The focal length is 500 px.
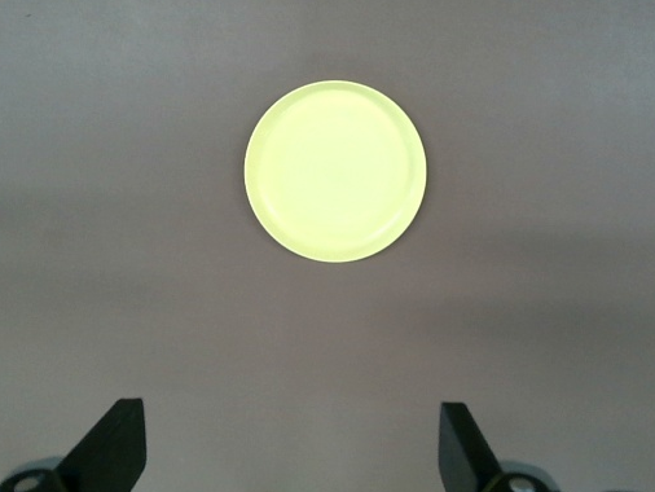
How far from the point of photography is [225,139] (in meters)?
0.52

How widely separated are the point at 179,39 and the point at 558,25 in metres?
0.38

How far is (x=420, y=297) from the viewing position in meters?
0.55

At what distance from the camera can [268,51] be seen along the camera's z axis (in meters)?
0.50

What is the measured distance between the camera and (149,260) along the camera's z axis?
56.1 centimetres

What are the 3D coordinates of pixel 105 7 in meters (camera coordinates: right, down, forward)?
(-0.224, -0.241, 0.497)

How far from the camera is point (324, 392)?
0.59 m

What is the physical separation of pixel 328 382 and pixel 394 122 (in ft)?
0.99

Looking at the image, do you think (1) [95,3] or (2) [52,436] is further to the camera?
(2) [52,436]

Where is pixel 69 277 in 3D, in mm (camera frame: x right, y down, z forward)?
(-294, 36, 571)

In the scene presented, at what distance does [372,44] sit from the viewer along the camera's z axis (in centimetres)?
49.3

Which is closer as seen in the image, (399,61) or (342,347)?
(399,61)

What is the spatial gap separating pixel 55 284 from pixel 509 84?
541 mm

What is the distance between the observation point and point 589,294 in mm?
542

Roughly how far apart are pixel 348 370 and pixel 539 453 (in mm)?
247

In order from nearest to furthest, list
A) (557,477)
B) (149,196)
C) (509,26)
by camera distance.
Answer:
(509,26)
(149,196)
(557,477)

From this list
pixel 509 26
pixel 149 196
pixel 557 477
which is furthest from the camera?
pixel 557 477

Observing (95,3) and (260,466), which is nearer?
(95,3)

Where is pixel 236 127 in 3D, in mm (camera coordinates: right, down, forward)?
(-95, -124, 520)

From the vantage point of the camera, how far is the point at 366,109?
19.82 inches

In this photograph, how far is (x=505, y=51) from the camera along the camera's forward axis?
1.597 feet

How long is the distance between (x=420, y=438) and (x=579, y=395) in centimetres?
18.8

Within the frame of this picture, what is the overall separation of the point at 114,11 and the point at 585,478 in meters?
0.74
